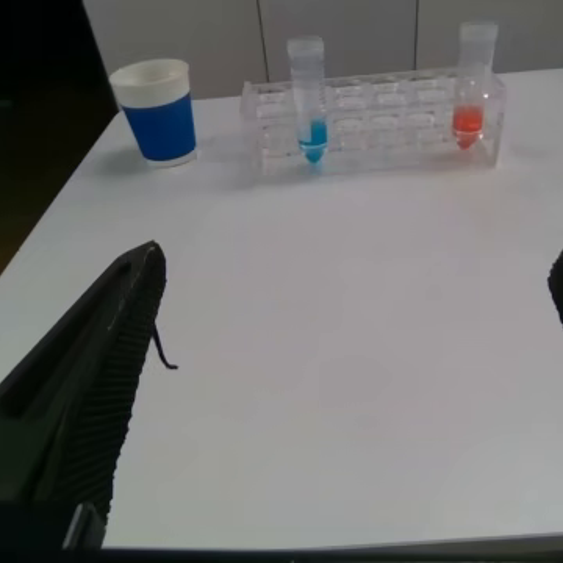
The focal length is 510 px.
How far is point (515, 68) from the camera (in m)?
1.18
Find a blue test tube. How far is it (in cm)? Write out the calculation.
Location: (304, 46)
Endpoints: (305, 36), (310, 161)
Size in the image = sqrt((310 - 305)^2 + (161 - 36)^2) = 125 px
Actual size: about 10.9 cm
Depth = focal length * actual size / size in the image = 510 * 10.9 / 125 = 44.5 cm
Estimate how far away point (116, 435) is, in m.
0.09
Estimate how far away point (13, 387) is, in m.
0.07
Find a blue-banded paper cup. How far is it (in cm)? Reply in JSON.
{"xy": [150, 85], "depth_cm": 47.5}
